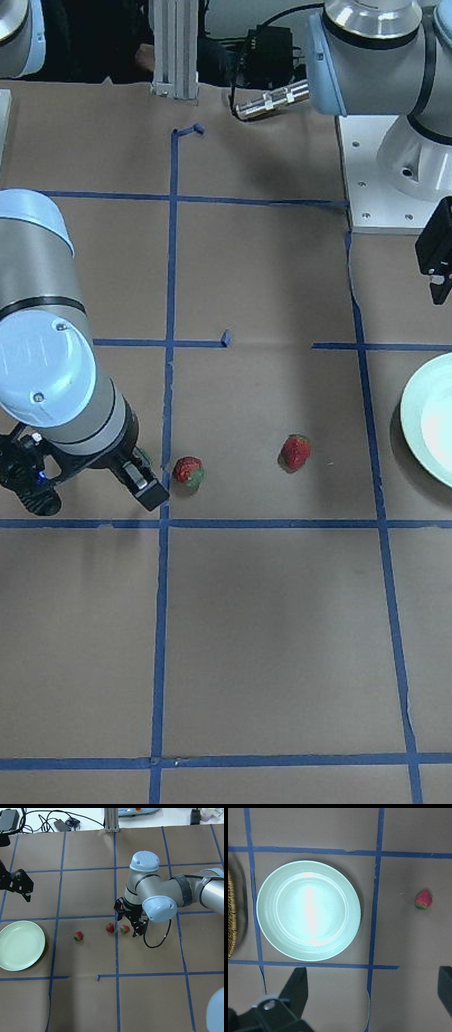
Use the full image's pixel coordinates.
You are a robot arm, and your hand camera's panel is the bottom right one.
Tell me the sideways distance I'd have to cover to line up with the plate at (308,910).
left 112 mm
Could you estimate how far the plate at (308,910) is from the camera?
430 mm
